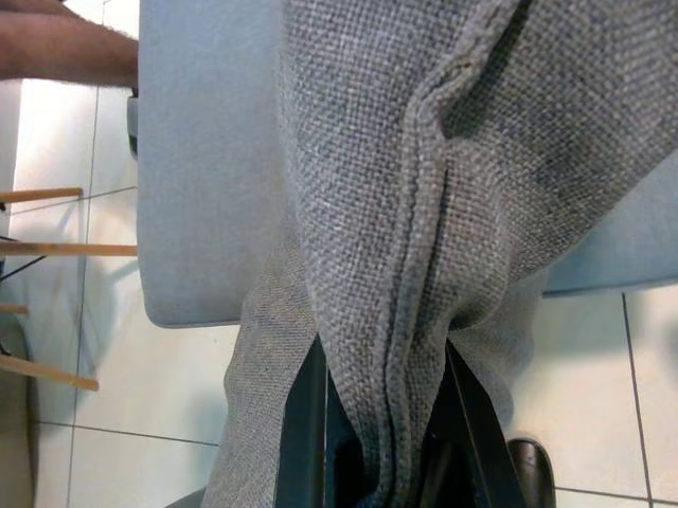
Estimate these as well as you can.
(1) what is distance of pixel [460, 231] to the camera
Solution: 6.1 centimetres from the camera.
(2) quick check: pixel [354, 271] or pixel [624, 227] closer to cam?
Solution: Pixel [354, 271], by the look of it.
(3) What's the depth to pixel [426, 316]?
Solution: Somewhere near 6.3 centimetres.
